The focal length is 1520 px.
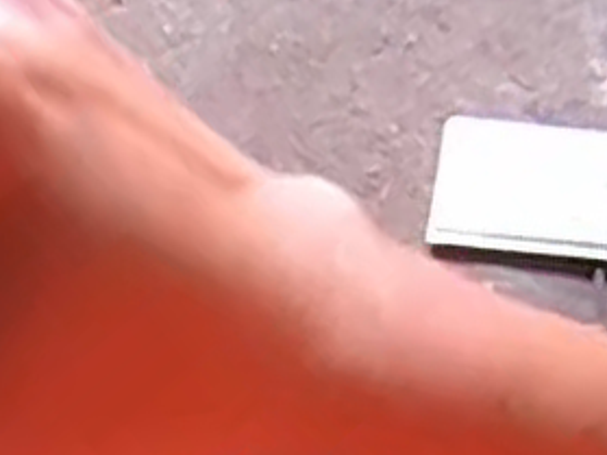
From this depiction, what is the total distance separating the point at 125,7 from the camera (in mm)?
1351

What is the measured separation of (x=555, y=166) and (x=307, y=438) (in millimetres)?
989

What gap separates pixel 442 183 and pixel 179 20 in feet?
0.983

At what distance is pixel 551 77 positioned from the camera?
1.275 m

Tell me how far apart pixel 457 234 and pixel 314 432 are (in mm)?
935

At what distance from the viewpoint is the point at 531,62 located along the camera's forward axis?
4.244ft

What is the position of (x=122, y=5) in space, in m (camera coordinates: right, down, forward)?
(-0.160, -0.197, 1.351)

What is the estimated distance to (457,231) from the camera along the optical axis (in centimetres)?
117.3

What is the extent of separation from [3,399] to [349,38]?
1156 millimetres

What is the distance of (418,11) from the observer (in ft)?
4.423

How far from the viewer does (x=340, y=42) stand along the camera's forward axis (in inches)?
52.84

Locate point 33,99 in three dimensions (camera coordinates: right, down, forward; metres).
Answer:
(-0.034, -0.016, 0.195)

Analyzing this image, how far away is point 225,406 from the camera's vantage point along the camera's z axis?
229 millimetres

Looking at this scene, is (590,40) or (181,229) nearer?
(181,229)

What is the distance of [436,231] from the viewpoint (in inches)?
46.19

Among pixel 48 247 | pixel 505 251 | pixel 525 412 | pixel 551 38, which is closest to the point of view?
pixel 48 247

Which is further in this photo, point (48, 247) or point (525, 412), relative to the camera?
point (525, 412)

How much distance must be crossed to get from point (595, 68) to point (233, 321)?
3.667 feet

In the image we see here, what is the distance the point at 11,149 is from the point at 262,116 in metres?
1.097

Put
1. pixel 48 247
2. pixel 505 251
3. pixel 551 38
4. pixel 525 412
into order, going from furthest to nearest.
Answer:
pixel 551 38, pixel 505 251, pixel 525 412, pixel 48 247

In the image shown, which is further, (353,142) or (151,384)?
(353,142)

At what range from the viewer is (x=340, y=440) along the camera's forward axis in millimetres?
245

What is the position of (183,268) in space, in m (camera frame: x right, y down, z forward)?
(-0.017, 0.006, 0.211)
